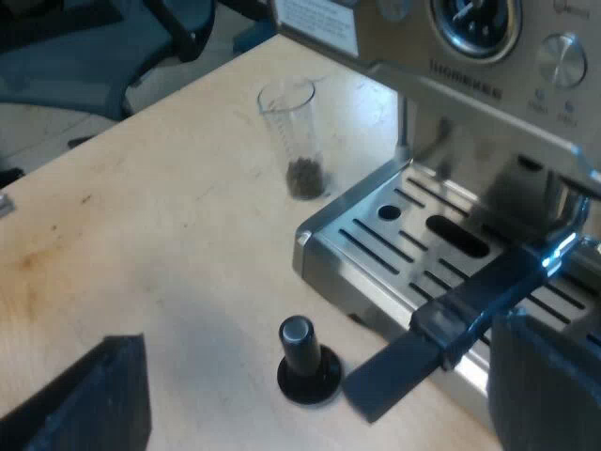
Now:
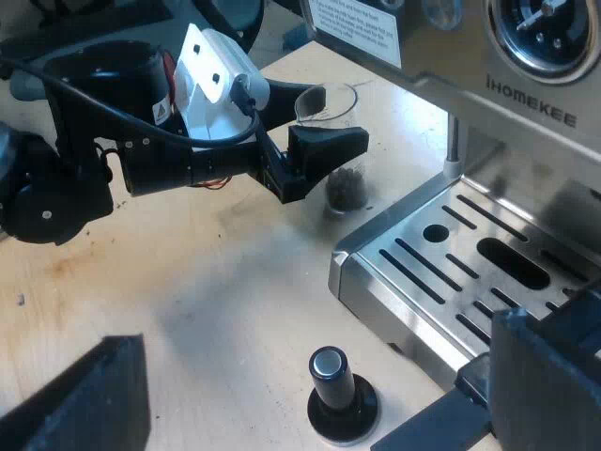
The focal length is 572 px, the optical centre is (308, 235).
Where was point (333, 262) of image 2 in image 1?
[297, 243]
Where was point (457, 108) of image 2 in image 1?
[406, 89]
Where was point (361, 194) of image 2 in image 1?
[319, 182]
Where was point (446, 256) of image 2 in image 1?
[399, 232]
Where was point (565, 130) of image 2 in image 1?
[494, 101]
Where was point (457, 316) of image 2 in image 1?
[410, 284]
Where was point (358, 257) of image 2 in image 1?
[319, 237]
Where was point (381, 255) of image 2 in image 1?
[340, 234]
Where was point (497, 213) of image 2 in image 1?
[443, 194]
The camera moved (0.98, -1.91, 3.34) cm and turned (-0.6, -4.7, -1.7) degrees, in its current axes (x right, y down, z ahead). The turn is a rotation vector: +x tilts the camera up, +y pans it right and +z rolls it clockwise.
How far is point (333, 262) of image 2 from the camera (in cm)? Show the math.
Same point in image 1: (297, 243)
Lens distortion: small
Corrected for the turn = (297, 243) rotated by (0.6, 4.7, 1.7) degrees = (344, 237)
Parallax in y = 237 − 262 = -25 px
Pixels from centre = 237 − 235 = 2 px
Depth = (focal length × move down − pixels from centre × move ahead) / parallax = (572 × (-1.91) − 2 × 3.34) / (-25) = (-1092.52 − 6.68) / (-25) = -1099.2 / (-25) = 44.0 cm
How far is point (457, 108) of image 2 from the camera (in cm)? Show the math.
Same point in image 1: (406, 89)
Lens distortion: small
Corrected for the turn = (406, 89) rotated by (0.6, 4.7, 1.7) degrees = (460, 84)
Parallax in y = 84 − 108 = -24 px
Pixels from centre = 84 − 235 = -151 px
Depth = (focal length × move down − pixels from centre × move ahead) / parallax = (572 × (-1.91) − (-151) × 3.34) / (-24) = (-1092.52 − (-504.34)) / (-24) = -588.18 / (-24) = 24.5 cm
